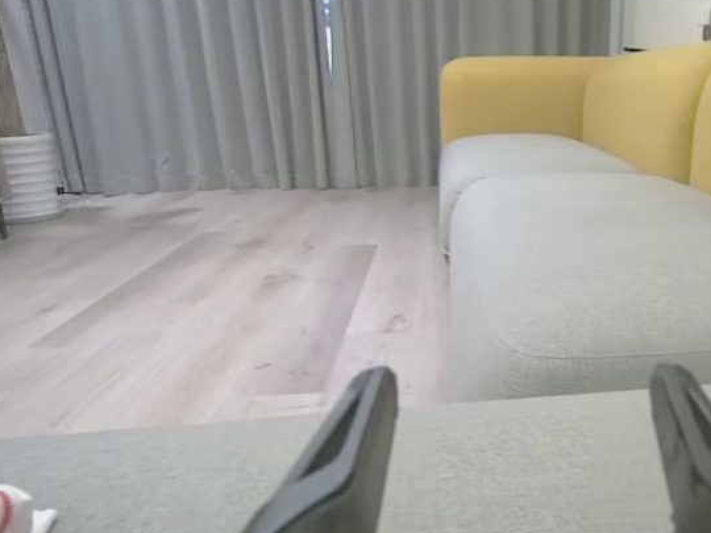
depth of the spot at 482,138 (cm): 246
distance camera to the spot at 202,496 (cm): 35
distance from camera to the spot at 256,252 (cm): 243
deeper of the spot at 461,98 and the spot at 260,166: spot at 260,166
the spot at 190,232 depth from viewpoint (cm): 279
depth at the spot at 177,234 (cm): 276
